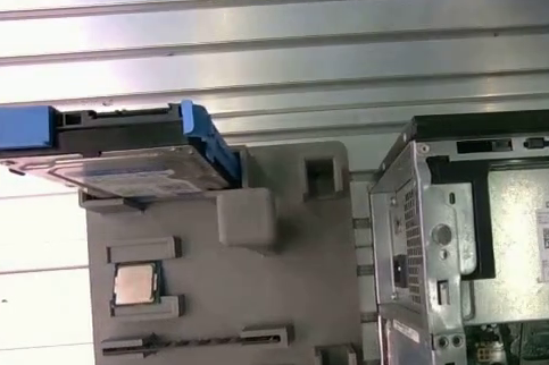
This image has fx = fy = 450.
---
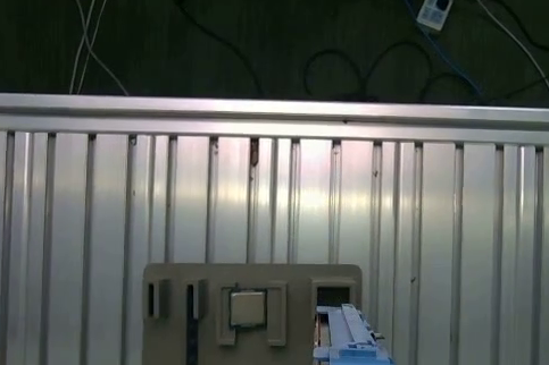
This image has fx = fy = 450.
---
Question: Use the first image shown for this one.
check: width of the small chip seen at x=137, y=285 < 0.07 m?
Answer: Yes.

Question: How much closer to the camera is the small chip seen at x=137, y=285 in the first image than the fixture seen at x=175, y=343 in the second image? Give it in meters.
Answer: 0.070

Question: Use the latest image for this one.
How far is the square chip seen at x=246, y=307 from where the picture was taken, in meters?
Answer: 0.417

